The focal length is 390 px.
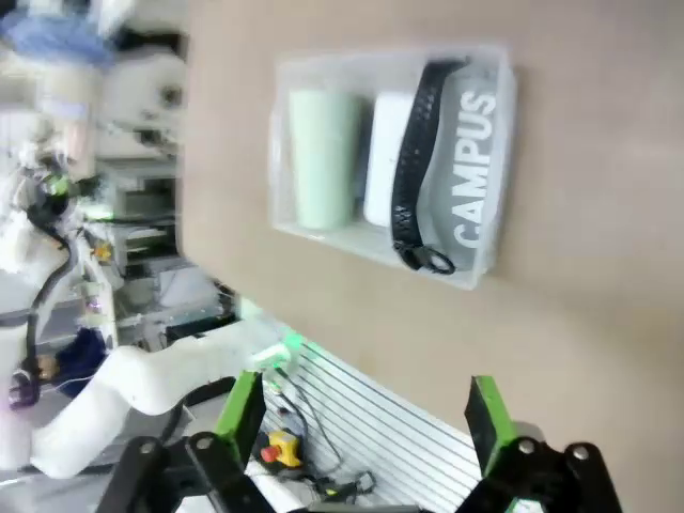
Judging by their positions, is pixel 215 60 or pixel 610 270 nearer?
pixel 610 270

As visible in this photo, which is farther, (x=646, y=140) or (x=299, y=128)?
(x=299, y=128)

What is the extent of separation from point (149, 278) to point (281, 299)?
5.899 feet

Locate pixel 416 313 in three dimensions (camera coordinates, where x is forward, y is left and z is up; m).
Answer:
(0.458, -0.088, -0.059)

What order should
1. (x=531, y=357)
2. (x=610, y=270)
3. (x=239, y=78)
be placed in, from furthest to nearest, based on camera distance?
(x=239, y=78)
(x=531, y=357)
(x=610, y=270)

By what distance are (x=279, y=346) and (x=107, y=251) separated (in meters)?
1.56

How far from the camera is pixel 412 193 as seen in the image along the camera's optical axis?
1.034ft

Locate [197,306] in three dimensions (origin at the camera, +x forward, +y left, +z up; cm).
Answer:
(235.0, 93.4, -26.4)

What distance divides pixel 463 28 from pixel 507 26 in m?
0.05

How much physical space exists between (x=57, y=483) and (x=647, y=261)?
4009mm

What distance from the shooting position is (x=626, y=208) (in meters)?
0.28

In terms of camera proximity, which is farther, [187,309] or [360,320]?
[187,309]

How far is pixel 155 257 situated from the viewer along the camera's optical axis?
2.09 metres

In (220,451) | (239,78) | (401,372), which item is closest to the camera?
(220,451)

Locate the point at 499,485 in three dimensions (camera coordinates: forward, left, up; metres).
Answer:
(0.089, -0.044, -0.061)

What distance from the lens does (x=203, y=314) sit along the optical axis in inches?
93.51

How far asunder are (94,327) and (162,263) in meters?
0.62

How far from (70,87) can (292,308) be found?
5.969 feet

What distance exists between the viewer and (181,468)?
0.335ft

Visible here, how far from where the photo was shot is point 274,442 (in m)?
0.90

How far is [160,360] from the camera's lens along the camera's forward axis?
2.227ft

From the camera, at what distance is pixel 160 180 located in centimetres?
227.0

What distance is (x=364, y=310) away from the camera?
1.686 ft
